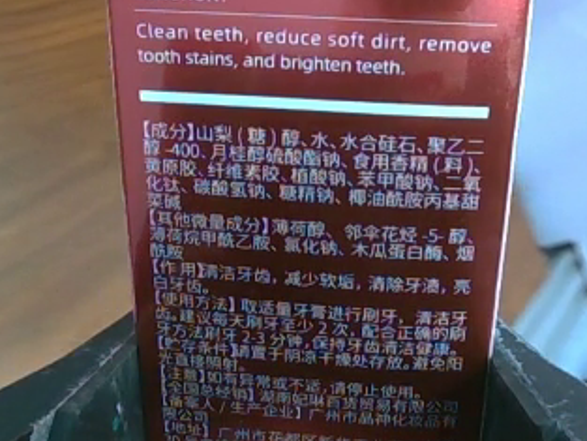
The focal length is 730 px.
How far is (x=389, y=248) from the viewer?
106 mm

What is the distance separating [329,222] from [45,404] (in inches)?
1.73

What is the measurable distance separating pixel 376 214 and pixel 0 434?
0.054 meters

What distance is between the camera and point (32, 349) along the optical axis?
309 millimetres

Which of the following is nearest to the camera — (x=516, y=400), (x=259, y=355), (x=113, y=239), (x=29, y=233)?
(x=516, y=400)

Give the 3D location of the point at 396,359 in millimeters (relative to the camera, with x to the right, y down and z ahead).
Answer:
(16, 21, 112)

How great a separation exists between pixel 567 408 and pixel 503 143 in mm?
36

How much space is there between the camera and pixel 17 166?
1.059ft

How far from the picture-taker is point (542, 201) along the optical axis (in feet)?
2.400

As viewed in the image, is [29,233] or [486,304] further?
[29,233]

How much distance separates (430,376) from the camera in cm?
11.2

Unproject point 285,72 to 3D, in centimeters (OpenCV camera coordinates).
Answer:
(-0.1, -2.0, 9.9)

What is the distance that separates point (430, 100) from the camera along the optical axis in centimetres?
9.8

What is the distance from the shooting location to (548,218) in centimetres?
73.6

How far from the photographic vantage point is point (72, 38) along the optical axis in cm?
35.8

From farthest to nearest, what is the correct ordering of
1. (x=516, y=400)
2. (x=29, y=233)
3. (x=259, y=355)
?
(x=29, y=233) → (x=259, y=355) → (x=516, y=400)

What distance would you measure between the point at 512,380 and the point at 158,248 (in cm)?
5.5

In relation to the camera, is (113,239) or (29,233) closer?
(29,233)

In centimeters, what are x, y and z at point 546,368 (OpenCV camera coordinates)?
(3.6, 2.1, 10.3)

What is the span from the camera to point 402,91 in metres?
0.098

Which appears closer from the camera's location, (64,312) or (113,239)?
(64,312)

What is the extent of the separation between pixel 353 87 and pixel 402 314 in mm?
35

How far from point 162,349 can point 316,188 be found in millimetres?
36
